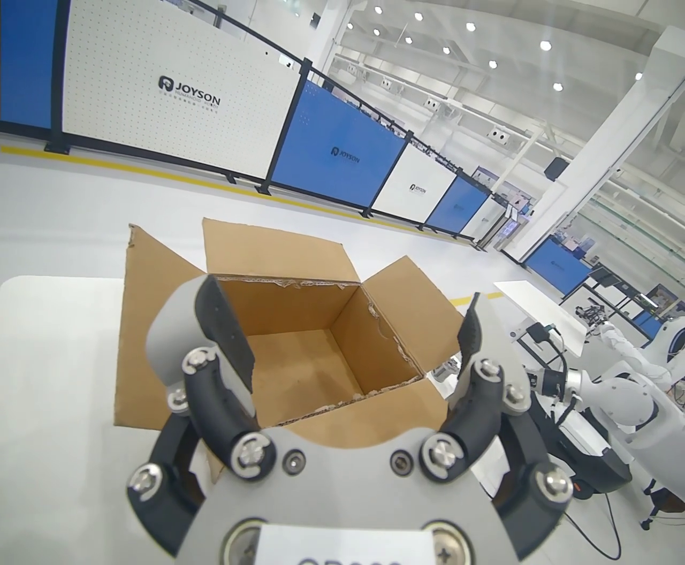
Next: the surface at <562, 246> or the surface at <376, 153>, which is closer to the camera?
the surface at <376, 153>
What's the camera's distance to the surface at <539, 153>? Round it.
18 feet
So how far away from us is the surface at <596, 98> in this picture? Round it.
15 feet
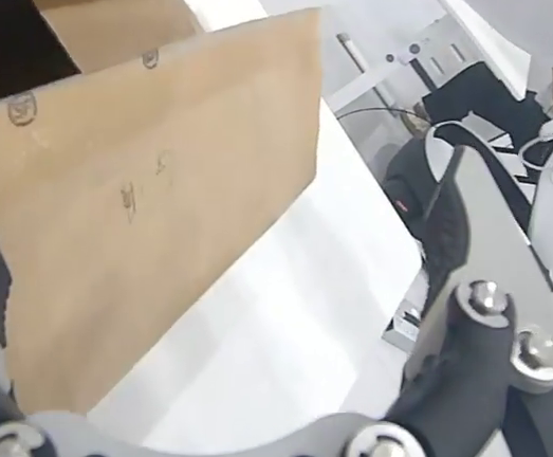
Next: the surface at <420, 170> or the surface at <477, 430>, which is closer to the camera?
the surface at <477, 430>
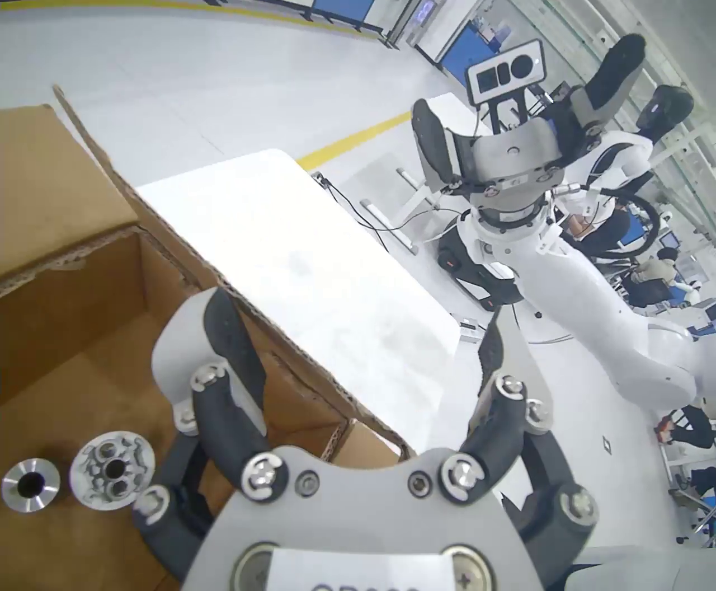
Next: the surface at <112, 150> or the surface at <164, 260>, which is closer to the camera?
the surface at <164, 260>
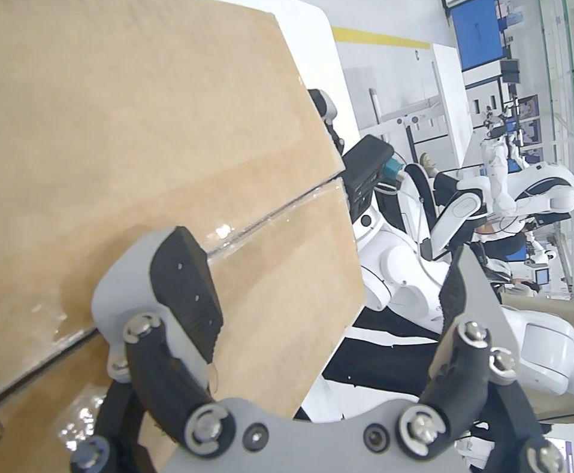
Next: the surface at <115, 53> or the surface at <423, 217>, which is closer to the camera?
the surface at <115, 53>
